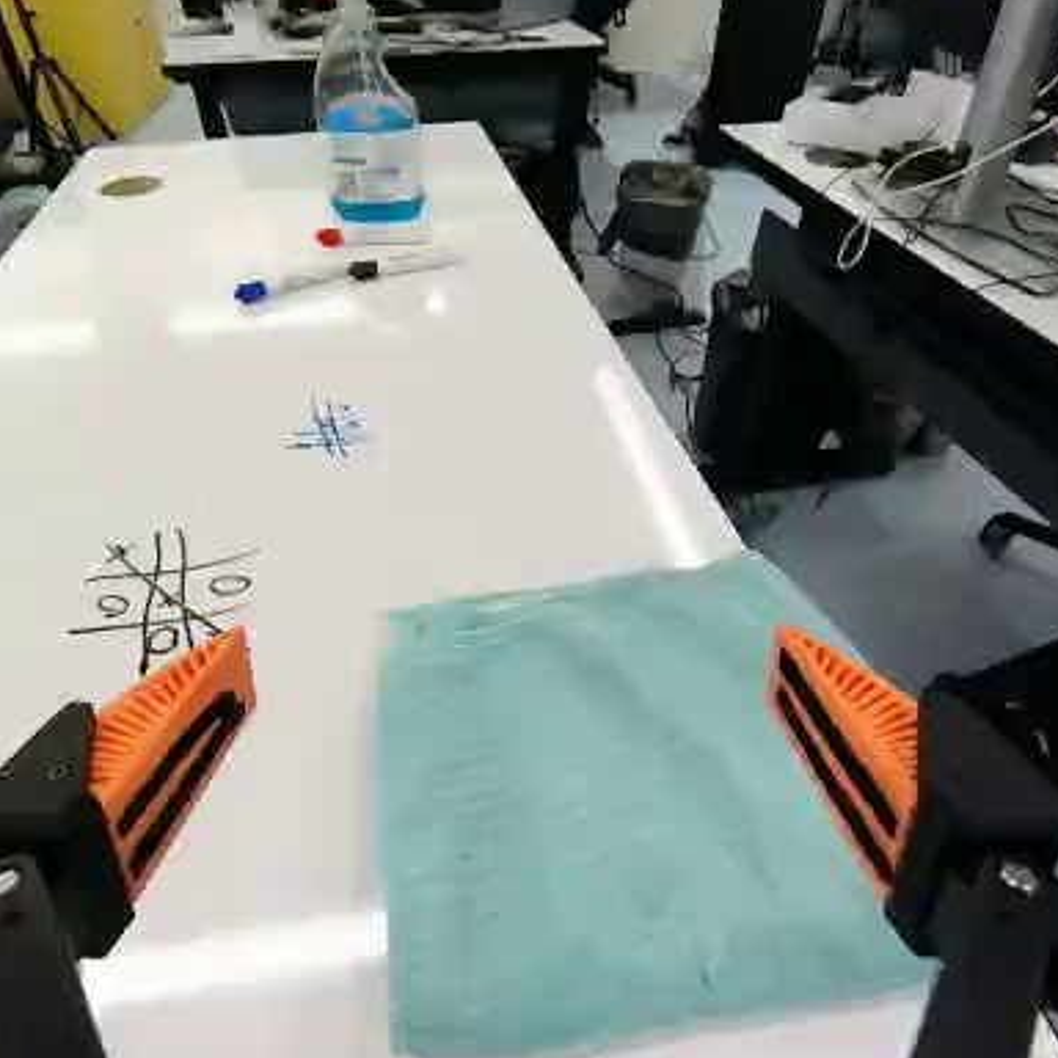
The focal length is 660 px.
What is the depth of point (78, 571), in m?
0.395
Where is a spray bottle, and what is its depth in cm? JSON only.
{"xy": [373, 155], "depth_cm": 72.6}
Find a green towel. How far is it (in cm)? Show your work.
Pixel: (615, 816)
Endpoints: (588, 582), (660, 1031)
Size in pixels = √((660 - 588)² + (1031 - 582)²) = 455 px
True size ≈ 19.5 cm
Distance from the camera = focal length · true size / size in pixels = 660 · 19.5 / 455 = 28.3 cm
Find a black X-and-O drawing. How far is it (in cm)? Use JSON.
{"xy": [163, 599], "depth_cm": 37.9}
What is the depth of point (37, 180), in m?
2.394
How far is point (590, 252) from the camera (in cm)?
246.5
